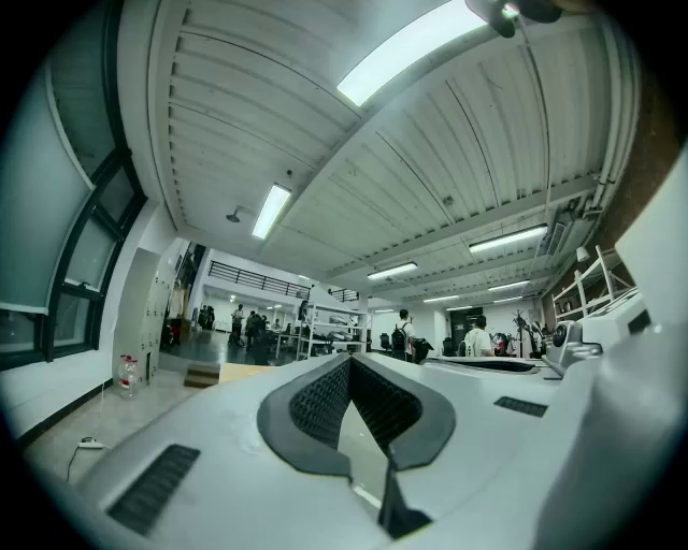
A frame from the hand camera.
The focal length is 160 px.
[request] If I'm looking through this camera, how far away is pixel (x=295, y=146)? [cm] No need to be exact. Tell me briefly.
[reply] Roughly 127 cm.
[request] Checking: how far is the table at (x=243, y=372) from pixel (x=495, y=263)? [cm] No need to be exact. Tell me briefly.
[reply] About 470 cm.
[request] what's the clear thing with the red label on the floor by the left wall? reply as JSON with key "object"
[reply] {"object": "plastic bottle"}
[request] What depth would a depth sensor at the camera report for the table at (x=243, y=372)? [cm] No need to be exact. Tell me briefly.
[reply] 127 cm from the camera.
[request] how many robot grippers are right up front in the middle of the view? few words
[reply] just one gripper
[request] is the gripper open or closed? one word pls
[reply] Open
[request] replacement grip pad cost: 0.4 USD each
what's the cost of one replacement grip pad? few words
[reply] 0.4 USD each
